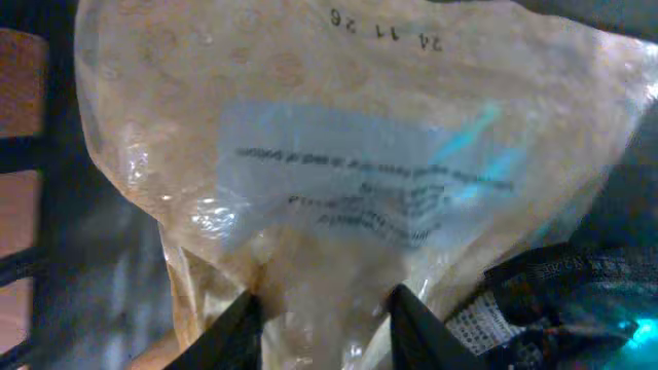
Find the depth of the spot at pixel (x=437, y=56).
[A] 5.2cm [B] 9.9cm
[B] 9.9cm
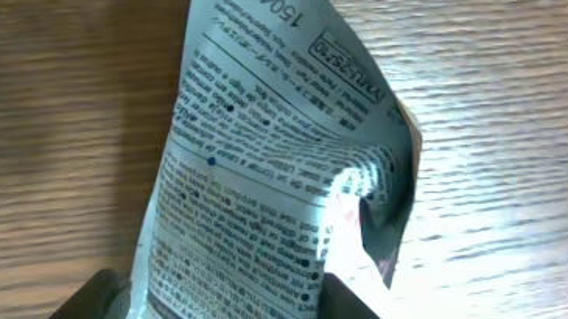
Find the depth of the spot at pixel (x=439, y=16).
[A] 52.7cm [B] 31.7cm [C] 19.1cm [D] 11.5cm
[D] 11.5cm
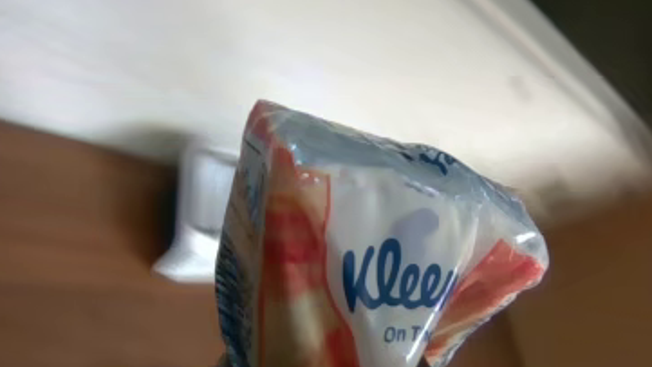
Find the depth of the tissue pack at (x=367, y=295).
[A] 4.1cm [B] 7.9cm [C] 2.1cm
[B] 7.9cm
